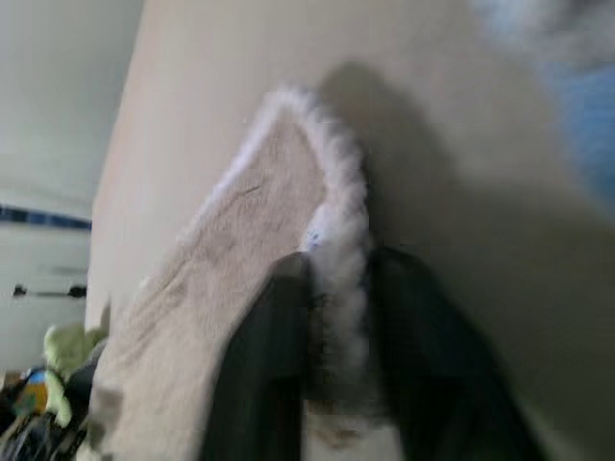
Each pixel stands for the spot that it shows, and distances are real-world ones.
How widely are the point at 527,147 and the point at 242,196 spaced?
0.097 meters

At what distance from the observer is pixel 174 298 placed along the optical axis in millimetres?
183

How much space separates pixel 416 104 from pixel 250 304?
2.63 inches

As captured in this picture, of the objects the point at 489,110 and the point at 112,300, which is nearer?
the point at 489,110

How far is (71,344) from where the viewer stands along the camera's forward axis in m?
0.507

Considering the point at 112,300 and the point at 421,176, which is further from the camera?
the point at 112,300

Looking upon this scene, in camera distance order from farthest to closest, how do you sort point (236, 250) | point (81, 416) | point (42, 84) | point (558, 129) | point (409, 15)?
point (42, 84)
point (81, 416)
point (236, 250)
point (409, 15)
point (558, 129)

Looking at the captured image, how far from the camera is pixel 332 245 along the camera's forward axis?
8.6cm

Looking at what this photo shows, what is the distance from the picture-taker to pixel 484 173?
82mm

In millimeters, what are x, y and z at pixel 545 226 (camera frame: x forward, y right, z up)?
(71, 46, 1)

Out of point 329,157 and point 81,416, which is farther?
point 81,416

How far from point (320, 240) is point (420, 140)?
0.119 ft

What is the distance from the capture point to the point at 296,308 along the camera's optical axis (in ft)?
0.219

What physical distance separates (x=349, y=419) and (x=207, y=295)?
0.096m

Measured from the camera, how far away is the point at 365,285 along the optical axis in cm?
7.8

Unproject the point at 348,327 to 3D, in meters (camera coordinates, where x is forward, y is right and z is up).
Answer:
(0.075, 0.009, -0.019)

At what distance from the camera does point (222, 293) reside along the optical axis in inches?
5.84

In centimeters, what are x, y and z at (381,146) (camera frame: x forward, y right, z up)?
(10.4, 2.1, 2.3)

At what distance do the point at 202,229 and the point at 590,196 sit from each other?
13.5 cm

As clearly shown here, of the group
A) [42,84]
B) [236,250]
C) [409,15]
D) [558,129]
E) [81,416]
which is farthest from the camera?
[42,84]

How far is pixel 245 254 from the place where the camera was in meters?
0.139

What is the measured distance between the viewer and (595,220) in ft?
0.215
